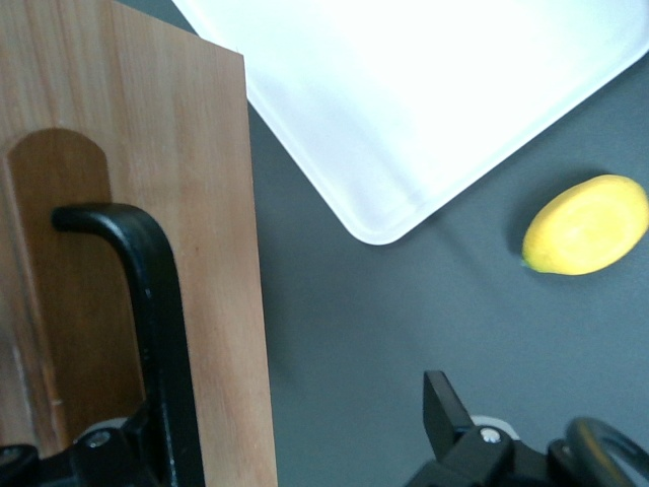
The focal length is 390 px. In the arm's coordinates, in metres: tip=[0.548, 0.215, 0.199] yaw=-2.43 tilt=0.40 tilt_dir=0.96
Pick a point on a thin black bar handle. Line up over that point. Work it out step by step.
Thin black bar handle: at (151, 304)
Spot straight below the gripper: (411, 251)
Offset right in the picture ~ -0.023 m
Offset up in the picture ~ 0.046 m (as if seen from straight overhead; perspective puts the point's pixel below the landing spot)
Picture right, in the arm's axes = (cos(yaw), sin(yaw)) = (cos(-2.43), sin(-2.43)) = (-0.757, -0.653)
Picture up, in the arm's axes = (-sin(yaw), cos(yaw)) = (0.653, -0.757)
Move = offset right * picture right + offset up * picture up = -0.023 * (-0.757, -0.653) + 0.046 * (0.653, -0.757) = (0.047, -0.020) m
Target = tip + move = (0.548, 0.215) + (0.047, -0.020) = (0.595, 0.195) m
Length of the move = sqrt(0.047**2 + (-0.020)**2) = 0.051 m
Lined up already (within 0.02 m)? 0.051 >= 0.02, so no
